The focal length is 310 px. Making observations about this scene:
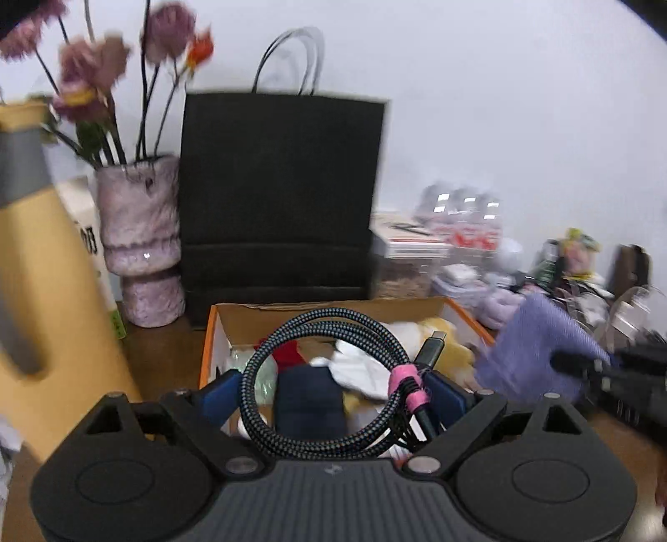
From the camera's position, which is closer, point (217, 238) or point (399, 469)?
point (399, 469)

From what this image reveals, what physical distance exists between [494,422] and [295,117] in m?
0.358

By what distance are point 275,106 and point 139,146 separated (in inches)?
6.55

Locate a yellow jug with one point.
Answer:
(50,292)

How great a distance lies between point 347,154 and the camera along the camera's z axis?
1.143ft

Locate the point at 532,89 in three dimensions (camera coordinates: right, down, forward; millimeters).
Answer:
(412, -439, 430)

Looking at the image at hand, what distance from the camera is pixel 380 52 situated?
36.6cm

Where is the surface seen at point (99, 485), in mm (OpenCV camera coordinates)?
(-48, 38, 41)

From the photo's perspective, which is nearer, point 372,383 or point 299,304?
point 372,383

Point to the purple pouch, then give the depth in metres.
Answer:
(538, 338), 0.222 metres

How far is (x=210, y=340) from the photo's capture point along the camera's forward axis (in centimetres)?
29.4

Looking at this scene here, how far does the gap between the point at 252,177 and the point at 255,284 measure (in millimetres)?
144

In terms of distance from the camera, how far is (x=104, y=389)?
17.7cm

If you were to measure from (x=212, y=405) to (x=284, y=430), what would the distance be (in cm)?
17.0

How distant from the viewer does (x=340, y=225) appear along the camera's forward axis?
395 mm

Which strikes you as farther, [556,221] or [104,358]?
[556,221]

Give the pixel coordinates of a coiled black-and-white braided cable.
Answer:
(346, 323)

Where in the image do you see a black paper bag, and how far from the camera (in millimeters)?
(279,188), 356 millimeters

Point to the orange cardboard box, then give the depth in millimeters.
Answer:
(246, 317), 364 millimeters

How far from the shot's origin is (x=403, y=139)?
45.6 cm

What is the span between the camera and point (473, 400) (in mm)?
101

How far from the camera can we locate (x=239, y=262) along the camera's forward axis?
390mm
